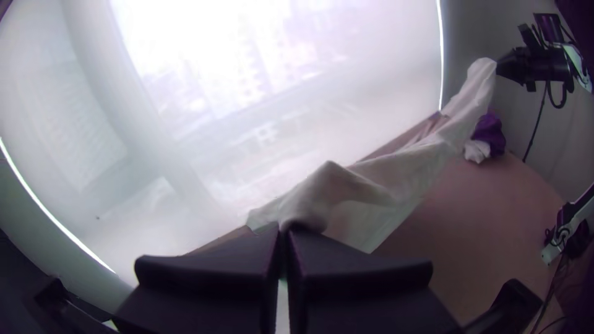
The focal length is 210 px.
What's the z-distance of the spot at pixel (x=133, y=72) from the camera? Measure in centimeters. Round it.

41 cm.

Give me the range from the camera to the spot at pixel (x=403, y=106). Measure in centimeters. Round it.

82 cm.

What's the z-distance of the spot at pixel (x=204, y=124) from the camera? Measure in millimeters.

564 mm.

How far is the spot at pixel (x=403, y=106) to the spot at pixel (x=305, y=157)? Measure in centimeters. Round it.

53 cm.

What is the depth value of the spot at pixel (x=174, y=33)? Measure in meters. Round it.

0.40 m.

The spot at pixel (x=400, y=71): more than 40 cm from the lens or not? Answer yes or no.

Yes.

